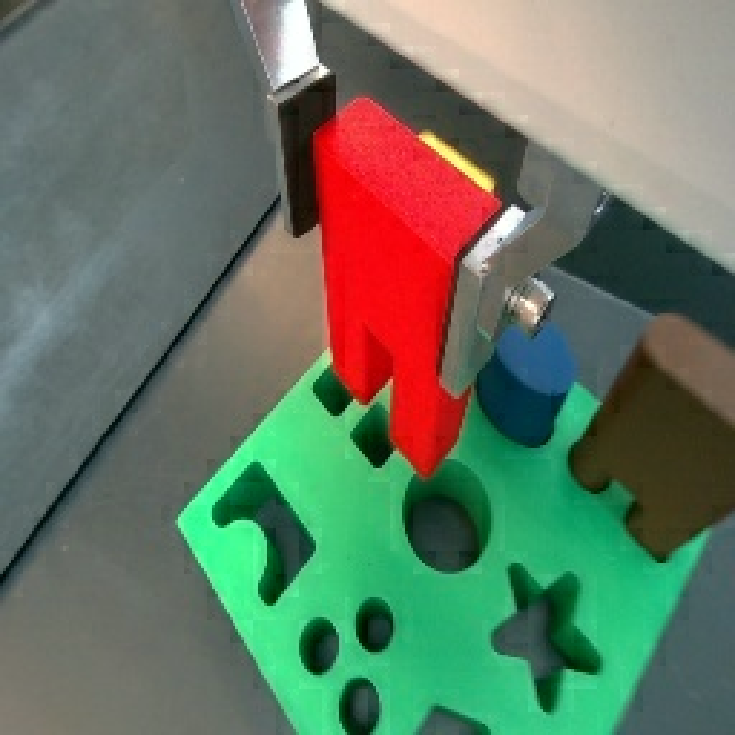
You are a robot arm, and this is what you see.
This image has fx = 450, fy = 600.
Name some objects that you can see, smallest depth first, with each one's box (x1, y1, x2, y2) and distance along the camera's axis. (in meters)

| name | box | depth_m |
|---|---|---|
| brown block | [571, 316, 735, 560] | 0.199 |
| green shape sorting board | [178, 356, 706, 735] | 0.313 |

